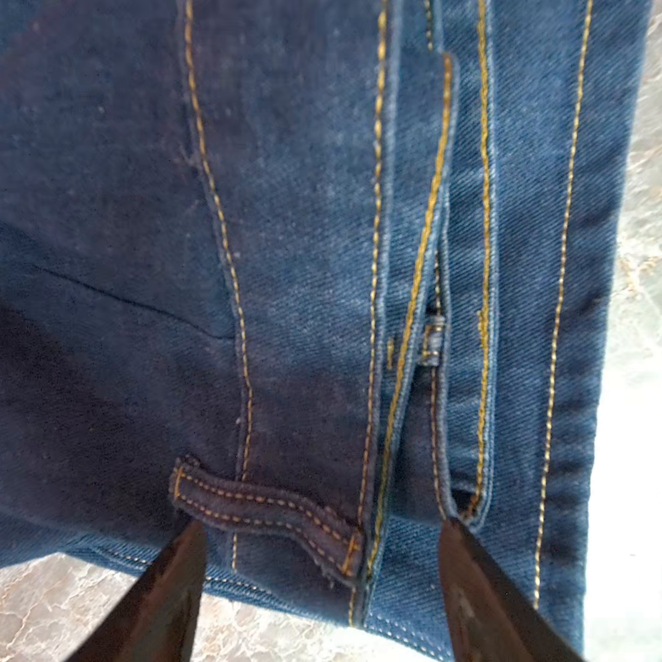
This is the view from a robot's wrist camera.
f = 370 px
Operator: how much do we translate the arm in the plane normal to the approach direction to target the denim
I need it in mm. Roughly is fine. Just the number. Count right and up as positive.
Robot: +6, +60
Operator: What distance along the pointing axis separates the jaws from the denim (mm)? Roughly is fine. Just the number.
Robot: 22
